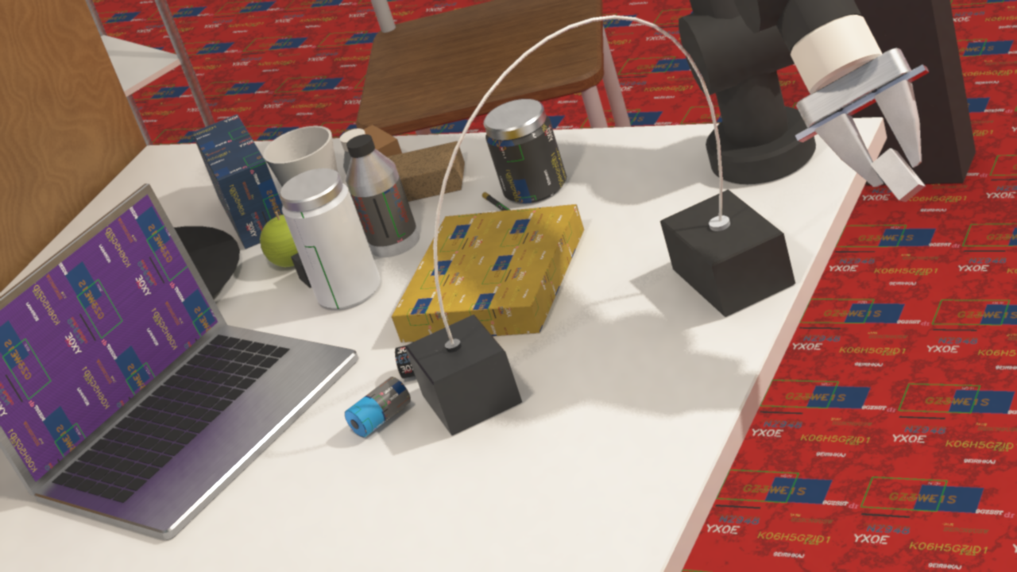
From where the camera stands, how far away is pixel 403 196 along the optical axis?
221.1cm

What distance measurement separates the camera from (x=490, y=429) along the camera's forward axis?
1.889 metres

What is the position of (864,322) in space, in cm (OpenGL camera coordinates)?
(59.7, -6.1, -327.1)

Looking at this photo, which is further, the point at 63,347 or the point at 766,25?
the point at 63,347

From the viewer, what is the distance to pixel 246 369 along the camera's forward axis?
208.3 centimetres

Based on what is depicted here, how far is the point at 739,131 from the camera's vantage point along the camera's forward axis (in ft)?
7.005

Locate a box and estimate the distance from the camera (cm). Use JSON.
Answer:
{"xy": [429, 171], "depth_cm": 230.8}

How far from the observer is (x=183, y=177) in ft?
8.396

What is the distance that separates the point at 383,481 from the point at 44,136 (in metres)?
0.888

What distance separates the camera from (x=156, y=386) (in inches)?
82.89

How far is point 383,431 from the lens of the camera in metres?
1.936

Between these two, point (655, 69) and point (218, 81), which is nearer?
point (655, 69)

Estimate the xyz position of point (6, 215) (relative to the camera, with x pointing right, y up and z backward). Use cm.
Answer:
(-63.1, 8.8, -244.9)

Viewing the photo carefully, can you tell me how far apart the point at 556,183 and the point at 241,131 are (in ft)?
1.369

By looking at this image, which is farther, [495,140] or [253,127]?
[253,127]

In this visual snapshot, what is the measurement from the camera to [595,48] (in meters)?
3.361

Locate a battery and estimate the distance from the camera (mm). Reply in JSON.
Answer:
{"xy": [377, 407], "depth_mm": 1928}

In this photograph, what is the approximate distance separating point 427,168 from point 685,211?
16.62 inches

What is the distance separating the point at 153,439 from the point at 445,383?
0.347 metres
